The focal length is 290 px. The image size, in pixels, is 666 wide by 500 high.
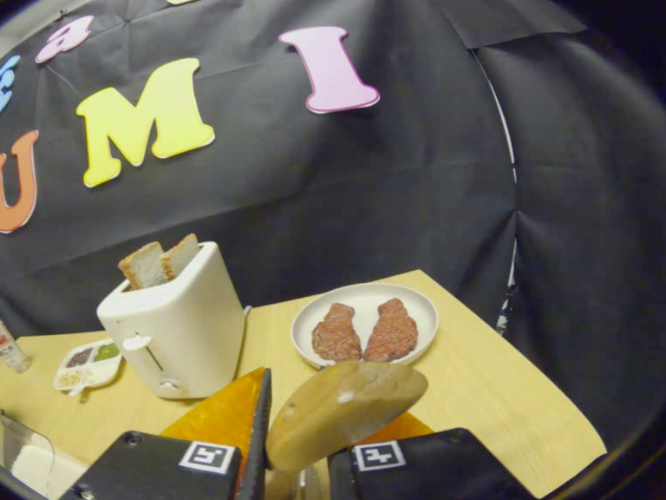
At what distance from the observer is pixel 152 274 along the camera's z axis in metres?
0.303

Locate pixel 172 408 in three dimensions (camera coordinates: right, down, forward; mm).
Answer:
(-188, 221, 248)

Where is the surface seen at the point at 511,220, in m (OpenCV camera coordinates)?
(0.519, -0.099, 0.687)

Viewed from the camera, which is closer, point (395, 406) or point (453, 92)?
point (395, 406)

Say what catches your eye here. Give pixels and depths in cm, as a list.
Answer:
- spoon [344,411]: 6.0 cm

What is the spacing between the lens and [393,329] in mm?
339

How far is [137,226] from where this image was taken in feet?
1.672

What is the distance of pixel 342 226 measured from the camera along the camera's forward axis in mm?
607

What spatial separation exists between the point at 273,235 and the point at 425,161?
39.9 centimetres

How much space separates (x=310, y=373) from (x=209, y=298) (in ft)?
0.526

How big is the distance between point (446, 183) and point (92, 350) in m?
0.879

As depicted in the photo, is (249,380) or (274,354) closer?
(249,380)

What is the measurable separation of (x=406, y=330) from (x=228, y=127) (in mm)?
543

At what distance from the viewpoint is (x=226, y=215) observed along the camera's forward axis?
0.550 metres

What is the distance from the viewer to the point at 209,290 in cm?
31.0

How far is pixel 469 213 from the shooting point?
0.657 meters

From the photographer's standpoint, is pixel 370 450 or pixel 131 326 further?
pixel 131 326

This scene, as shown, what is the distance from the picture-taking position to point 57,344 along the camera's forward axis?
0.389 meters
